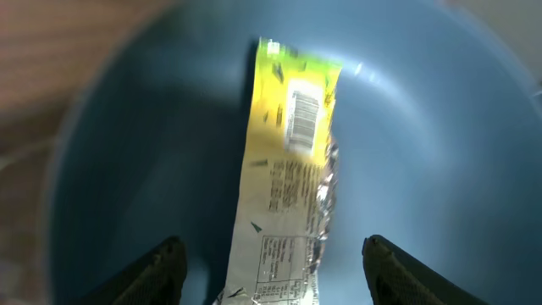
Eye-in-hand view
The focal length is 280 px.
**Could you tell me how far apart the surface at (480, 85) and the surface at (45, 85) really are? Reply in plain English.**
About 221 mm, straight-line.

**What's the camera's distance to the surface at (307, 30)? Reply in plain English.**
Close to 134 mm.

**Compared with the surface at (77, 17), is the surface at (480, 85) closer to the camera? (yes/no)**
yes

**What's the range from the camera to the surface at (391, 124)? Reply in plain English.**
156 mm, roughly.

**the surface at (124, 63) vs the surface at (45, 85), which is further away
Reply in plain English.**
The surface at (45, 85), by depth.

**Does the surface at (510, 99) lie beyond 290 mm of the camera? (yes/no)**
no

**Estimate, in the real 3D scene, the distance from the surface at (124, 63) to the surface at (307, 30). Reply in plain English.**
It comes to 84 mm.

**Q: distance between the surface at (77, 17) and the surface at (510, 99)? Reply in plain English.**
Just about 231 mm.

